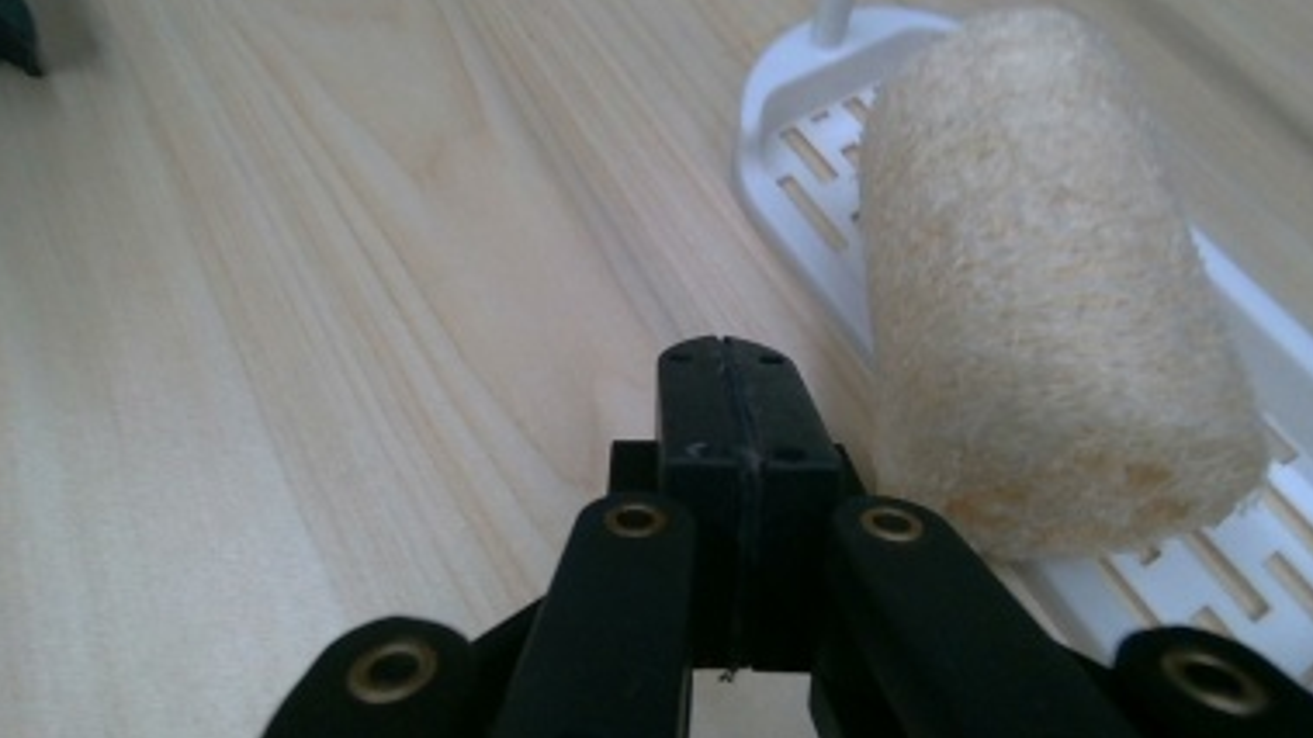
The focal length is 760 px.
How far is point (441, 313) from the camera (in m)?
0.155
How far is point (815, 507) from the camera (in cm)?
7.4
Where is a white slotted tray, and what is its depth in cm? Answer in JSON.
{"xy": [1269, 576], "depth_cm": 13.1}
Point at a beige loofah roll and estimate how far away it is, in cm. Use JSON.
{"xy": [1065, 427], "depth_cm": 9.9}
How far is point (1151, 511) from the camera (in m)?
0.102
